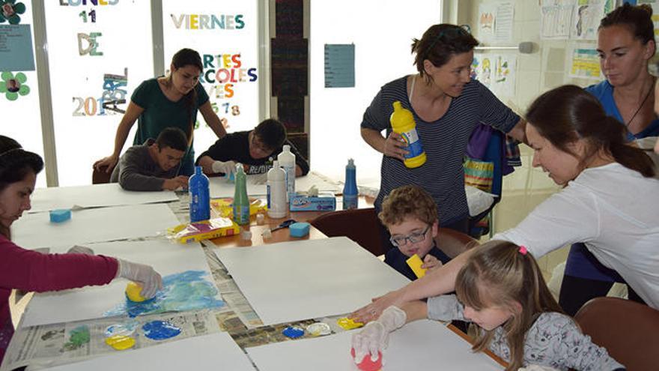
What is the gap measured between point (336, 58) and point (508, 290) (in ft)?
11.1

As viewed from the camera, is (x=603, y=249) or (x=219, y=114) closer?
(x=603, y=249)

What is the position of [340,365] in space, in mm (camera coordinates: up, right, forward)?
(-388, 23, 1260)

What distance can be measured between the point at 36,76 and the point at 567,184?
353 cm

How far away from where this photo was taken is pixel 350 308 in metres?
1.55

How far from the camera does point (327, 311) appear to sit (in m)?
1.53

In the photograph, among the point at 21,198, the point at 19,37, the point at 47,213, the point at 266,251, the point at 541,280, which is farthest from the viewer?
the point at 19,37

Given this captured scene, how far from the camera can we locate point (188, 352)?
1.31 metres

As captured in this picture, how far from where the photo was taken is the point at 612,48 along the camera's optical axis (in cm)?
222

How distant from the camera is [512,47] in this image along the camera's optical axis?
400cm

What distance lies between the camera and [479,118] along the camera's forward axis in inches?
88.6

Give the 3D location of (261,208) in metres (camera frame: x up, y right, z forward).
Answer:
(-0.10, -0.29, 2.53)

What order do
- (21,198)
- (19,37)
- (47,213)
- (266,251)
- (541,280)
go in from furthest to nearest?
(19,37)
(47,213)
(266,251)
(21,198)
(541,280)

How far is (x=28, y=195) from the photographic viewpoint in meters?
1.73

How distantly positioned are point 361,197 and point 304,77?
1713 millimetres

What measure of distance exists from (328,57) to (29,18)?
6.65 feet

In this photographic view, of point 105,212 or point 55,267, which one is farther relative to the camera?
point 105,212

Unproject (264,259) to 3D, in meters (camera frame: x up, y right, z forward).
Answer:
(-0.24, -0.21, 1.92)

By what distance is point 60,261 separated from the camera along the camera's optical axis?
1465 millimetres

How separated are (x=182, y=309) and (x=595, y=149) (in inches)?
44.0

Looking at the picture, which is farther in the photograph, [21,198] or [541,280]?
[21,198]

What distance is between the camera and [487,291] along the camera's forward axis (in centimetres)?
127

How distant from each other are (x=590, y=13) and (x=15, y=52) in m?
3.50
